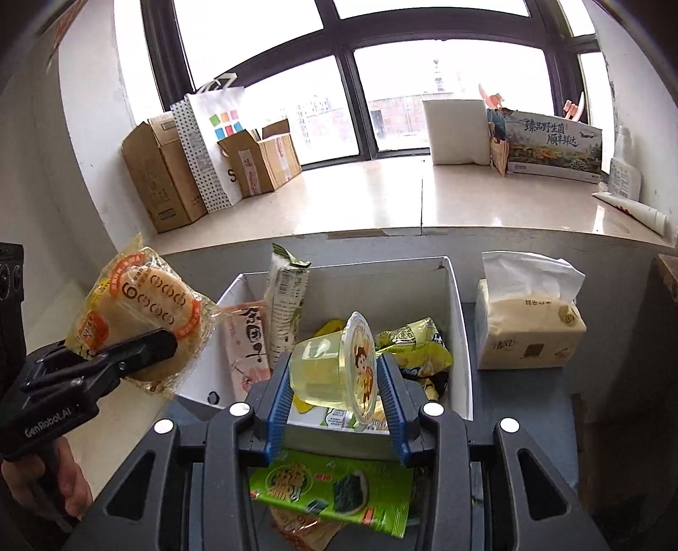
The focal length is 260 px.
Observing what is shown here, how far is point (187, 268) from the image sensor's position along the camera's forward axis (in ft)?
1.816

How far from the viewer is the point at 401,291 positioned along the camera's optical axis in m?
0.317

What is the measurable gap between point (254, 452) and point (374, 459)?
0.577 ft

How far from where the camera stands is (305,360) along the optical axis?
0.357 ft

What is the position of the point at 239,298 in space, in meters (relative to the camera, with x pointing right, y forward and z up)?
(-0.138, 0.361, -0.007)

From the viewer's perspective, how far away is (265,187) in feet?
2.340

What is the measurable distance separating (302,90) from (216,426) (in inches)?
38.76

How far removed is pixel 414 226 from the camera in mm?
338

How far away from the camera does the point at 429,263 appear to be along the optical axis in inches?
11.37

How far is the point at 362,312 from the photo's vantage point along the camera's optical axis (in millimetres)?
353

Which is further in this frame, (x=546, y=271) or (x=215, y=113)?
(x=215, y=113)

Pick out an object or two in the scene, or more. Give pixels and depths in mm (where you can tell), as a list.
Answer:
- white box [459,321]: 212 mm
- printed carton [555,146]
- wide pale sill [360,198]: 475 mm
- jelly cup [334,364]: 97 mm
- orange-printed packet [296,529]

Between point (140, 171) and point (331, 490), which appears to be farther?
point (140, 171)

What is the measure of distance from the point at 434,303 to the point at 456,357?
0.098 m

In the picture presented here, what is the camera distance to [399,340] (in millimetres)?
263

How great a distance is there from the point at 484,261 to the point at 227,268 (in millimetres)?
463

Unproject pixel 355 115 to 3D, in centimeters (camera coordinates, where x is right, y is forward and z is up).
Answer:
(7.0, 69.9, 57.8)

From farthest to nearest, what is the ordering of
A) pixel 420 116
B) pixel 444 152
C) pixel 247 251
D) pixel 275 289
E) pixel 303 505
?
1. pixel 420 116
2. pixel 444 152
3. pixel 247 251
4. pixel 275 289
5. pixel 303 505
